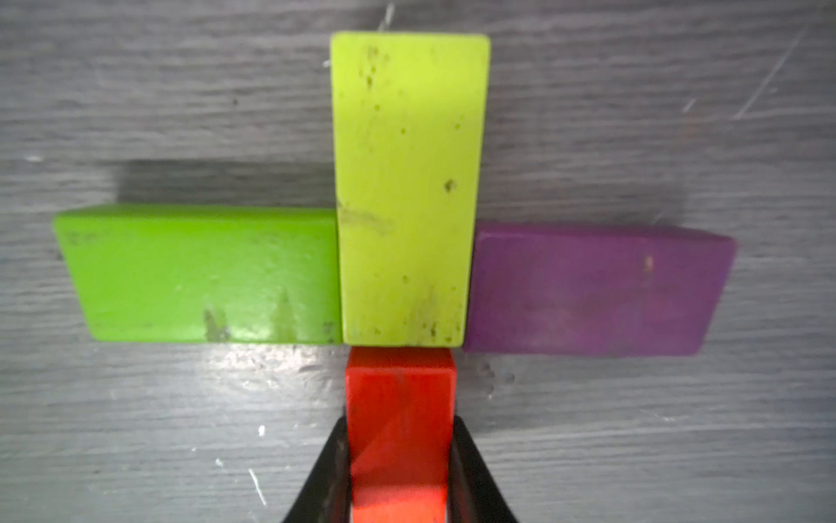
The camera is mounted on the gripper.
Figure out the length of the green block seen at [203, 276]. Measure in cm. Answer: 6.0 centimetres.
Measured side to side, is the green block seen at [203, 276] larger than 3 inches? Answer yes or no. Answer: No.
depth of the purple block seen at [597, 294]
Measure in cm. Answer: 6.7 centimetres.
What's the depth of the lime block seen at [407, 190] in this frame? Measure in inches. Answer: 2.3 inches.
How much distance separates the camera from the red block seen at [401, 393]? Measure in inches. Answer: 2.8 inches.
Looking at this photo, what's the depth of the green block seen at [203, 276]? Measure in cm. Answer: 6.5 centimetres.
